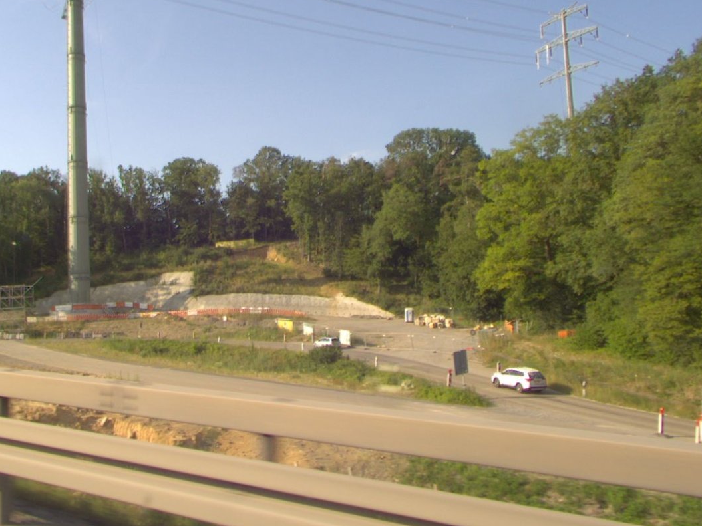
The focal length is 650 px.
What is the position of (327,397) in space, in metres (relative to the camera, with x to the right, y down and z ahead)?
(-1.86, 9.32, 47.10)

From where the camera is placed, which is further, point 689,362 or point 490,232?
point 490,232

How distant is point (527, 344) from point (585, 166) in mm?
19147

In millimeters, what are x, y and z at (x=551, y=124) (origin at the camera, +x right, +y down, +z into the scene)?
(23475, -16114, 83857)

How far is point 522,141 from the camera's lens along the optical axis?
81.4 m

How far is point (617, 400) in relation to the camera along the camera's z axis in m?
47.0

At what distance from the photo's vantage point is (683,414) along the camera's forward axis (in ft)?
142

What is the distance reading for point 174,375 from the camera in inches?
2269

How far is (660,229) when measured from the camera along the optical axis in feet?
167

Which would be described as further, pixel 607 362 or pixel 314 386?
pixel 607 362

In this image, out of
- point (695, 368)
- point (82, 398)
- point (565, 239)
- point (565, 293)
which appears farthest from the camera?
point (565, 293)

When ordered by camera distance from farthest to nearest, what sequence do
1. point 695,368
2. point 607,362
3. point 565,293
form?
point 565,293, point 607,362, point 695,368

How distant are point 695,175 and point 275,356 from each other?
46826 mm

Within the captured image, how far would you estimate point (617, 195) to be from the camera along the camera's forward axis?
58539 millimetres

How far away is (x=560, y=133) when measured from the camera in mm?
78279

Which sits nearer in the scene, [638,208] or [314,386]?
[638,208]

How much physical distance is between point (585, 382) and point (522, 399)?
736 cm

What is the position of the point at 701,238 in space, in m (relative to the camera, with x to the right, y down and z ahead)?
(21.77, -1.48, 45.72)

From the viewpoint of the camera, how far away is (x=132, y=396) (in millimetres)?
43554

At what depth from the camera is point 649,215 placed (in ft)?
168

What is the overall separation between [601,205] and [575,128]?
929 centimetres

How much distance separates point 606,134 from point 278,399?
41578mm

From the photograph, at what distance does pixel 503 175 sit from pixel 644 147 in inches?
890
